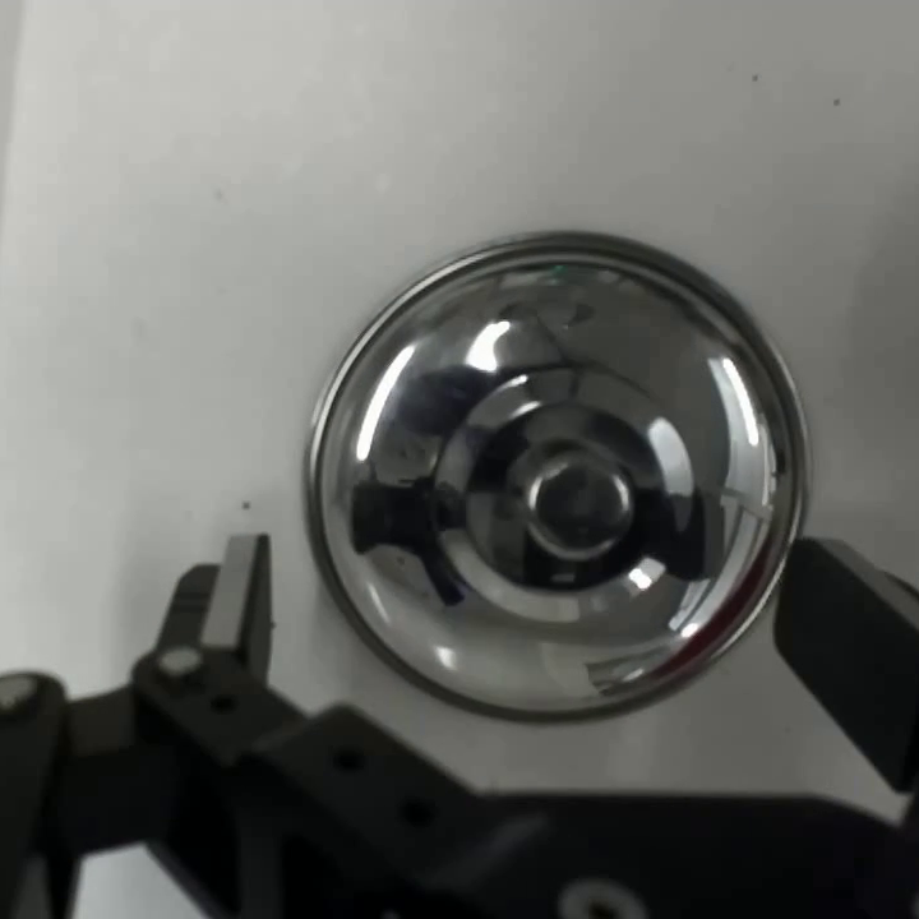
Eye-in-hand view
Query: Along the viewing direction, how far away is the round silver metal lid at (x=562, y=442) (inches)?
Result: 6.8 inches.
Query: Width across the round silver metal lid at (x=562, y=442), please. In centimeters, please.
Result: 9.3 centimeters.
